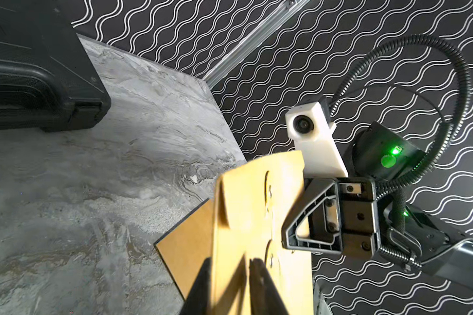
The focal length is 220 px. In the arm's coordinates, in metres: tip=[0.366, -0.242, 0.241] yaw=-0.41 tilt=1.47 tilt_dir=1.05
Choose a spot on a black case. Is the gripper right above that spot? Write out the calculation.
Black case: at (12, 74)
Spot straight below the gripper: (236, 271)
Error right in the image ≈ -0.167 m
Error up in the image ≈ 0.175 m
Image right, in the arm's axes = (cos(yaw), sin(yaw)) = (cos(-0.41), sin(-0.41)) = (0.917, -0.399)
Image up, in the arm's axes = (-sin(yaw), cos(yaw)) = (0.399, 0.917)
Move = error right × image right + error up × image up = -0.167 × (0.917, -0.399) + 0.175 × (0.399, 0.917) = (-0.083, 0.227) m
Goal = tip + move = (0.366, -0.242) + (-0.083, 0.227) = (0.283, -0.015) m
Length of the move = √((-0.083)² + 0.227²) = 0.242 m
Lined up (within 0.02 m)? 0.242 ≥ 0.02, so no
